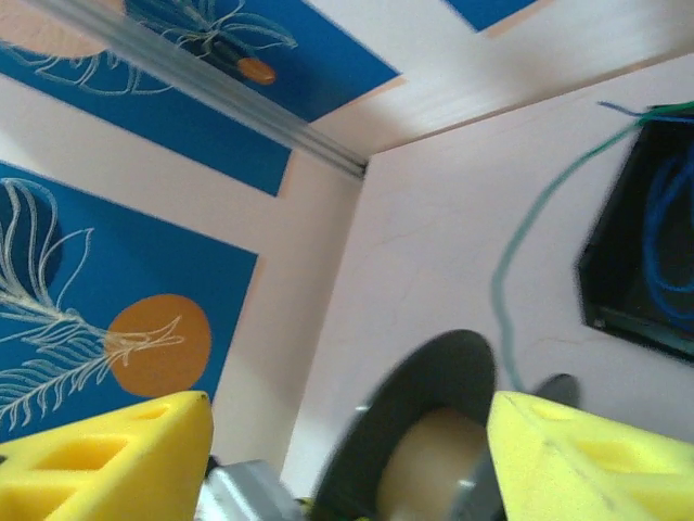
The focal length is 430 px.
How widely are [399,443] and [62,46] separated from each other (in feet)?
2.247

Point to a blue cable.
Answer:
(651,237)

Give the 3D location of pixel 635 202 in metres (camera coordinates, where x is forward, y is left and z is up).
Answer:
(0.342, -0.236, 0.047)

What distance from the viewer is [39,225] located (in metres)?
0.581

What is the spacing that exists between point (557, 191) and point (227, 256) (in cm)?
51.1

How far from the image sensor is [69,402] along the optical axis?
0.600 metres

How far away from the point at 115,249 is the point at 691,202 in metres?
0.693

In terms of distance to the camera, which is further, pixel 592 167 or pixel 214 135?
pixel 214 135

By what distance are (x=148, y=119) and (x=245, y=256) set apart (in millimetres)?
264

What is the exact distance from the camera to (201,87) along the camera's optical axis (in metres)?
0.685

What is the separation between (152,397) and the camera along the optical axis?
659 mm

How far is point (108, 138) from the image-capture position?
627 millimetres

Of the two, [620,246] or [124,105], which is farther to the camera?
[124,105]

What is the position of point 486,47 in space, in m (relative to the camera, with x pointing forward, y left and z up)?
(0.480, -0.160, 0.242)

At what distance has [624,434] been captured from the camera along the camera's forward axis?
7.1cm

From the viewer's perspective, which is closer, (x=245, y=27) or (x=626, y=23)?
(x=626, y=23)

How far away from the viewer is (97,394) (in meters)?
0.618

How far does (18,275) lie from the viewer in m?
0.569
